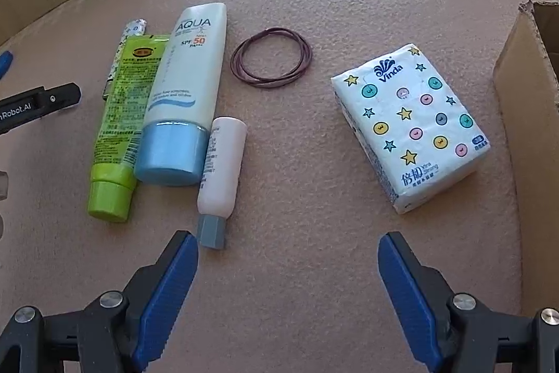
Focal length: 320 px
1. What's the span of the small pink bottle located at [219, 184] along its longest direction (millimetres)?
71
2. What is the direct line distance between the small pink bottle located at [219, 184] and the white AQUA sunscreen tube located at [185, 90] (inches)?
2.4
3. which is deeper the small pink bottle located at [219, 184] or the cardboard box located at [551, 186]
small pink bottle
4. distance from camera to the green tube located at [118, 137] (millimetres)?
198
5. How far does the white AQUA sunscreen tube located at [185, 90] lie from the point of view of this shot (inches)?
7.1
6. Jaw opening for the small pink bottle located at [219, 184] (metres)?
0.019
